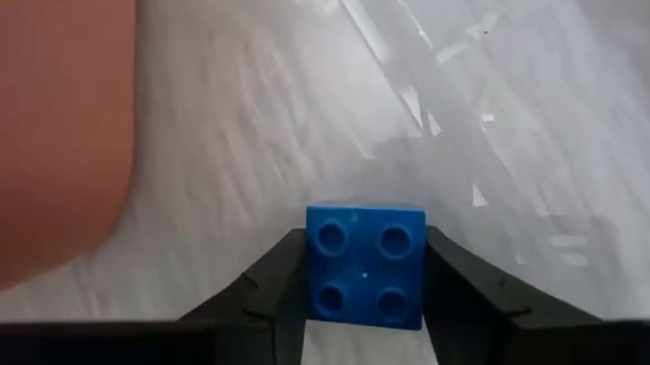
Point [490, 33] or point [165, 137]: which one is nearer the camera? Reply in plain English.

Point [490, 33] and point [165, 137] differ in depth, and the closer of them is point [490, 33].

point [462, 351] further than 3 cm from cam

Yep.

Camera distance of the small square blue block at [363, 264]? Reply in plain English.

The estimated depth of the small square blue block at [363, 264] from the camera is 9.3 cm.

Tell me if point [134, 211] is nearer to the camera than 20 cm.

Yep.

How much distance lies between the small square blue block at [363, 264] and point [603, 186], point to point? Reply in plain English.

Point [603, 186] lies at a distance from the small square blue block at [363, 264] of about 6.8 cm.

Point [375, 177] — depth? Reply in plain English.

In camera coordinates, point [375, 177] has a depth of 11.1 cm.

